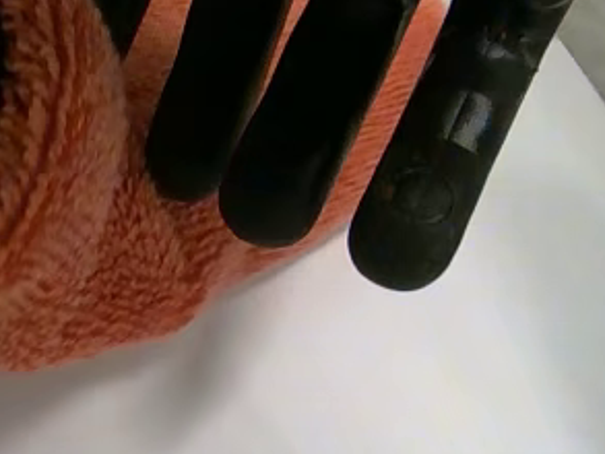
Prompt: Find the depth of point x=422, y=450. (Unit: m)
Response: 0.21 meters

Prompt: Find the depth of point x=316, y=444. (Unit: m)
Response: 0.18 meters

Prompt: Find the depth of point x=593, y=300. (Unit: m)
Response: 0.37 meters

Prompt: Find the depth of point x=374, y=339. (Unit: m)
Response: 0.22 meters

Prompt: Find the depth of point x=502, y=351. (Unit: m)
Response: 0.27 meters

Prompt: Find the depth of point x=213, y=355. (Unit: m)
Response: 0.17 meters

